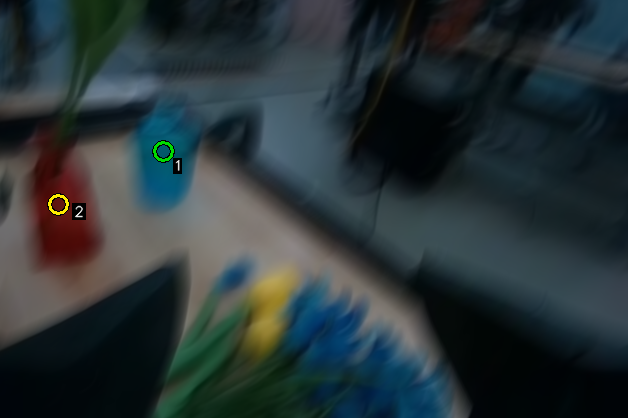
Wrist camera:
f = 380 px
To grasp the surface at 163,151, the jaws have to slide left.
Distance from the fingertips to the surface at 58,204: 0.277 m.
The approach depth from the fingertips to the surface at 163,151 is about 0.289 m.
